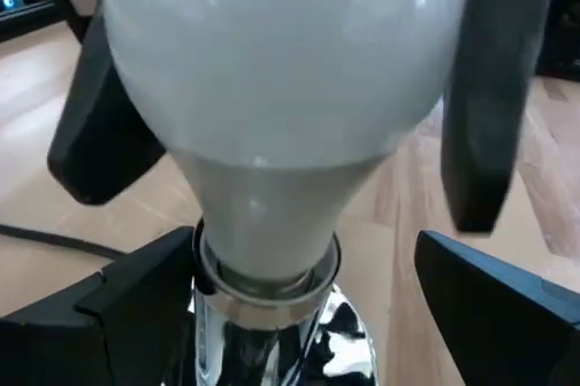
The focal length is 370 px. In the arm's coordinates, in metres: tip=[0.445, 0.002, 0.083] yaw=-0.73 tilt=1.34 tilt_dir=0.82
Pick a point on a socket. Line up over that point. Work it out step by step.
Socket: at (268, 316)
Spot straight below the gripper: (278, 376)
Offset right in the picture ≈ -0.010 m
Offset up in the picture ≈ -0.023 m, ignoring height (the point only appears above the landing spot because of the viewpoint)
Picture right, in the arm's axes = (cos(yaw), sin(yaw)) = (cos(-0.73), sin(-0.73)) = (0.745, -0.667)
Picture up, in the arm's axes = (-sin(yaw), cos(yaw)) = (0.667, 0.745)
Move = offset right × picture right + offset up × picture up = -0.010 × (0.745, -0.667) + (-0.023) × (0.667, 0.745) = (-0.023, -0.010) m
Goal = tip + move = (0.445, 0.002) + (-0.023, -0.010) = (0.422, -0.008) m
Distance to move = √((-0.023)² + (-0.010)²) = 0.025 m
Already lined up (within 0.02 m)? 0.025 ≥ 0.02, so no
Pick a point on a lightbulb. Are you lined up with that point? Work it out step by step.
Lightbulb: at (274, 122)
Spot straight below the gripper: (278, 376)
Offset right in the picture ≈ -0.015 m
Offset up in the picture ≈ -0.036 m, ignoring height (the point only appears above the landing spot because of the viewpoint)
Picture right, in the arm's axes = (cos(yaw), sin(yaw)) = (cos(-0.73), sin(-0.73)) = (0.745, -0.667)
Picture up, in the arm's axes = (-sin(yaw), cos(yaw)) = (0.667, 0.745)
Move = offset right × picture right + offset up × picture up = -0.015 × (0.745, -0.667) + (-0.036) × (0.667, 0.745) = (-0.035, -0.017) m
Goal = tip + move = (0.445, 0.002) + (-0.035, -0.017) = (0.410, -0.015) m
Distance to move = √((-0.035)² + (-0.017)²) = 0.039 m
Lined up (within 0.02 m)? 0.039 ≥ 0.02, so no
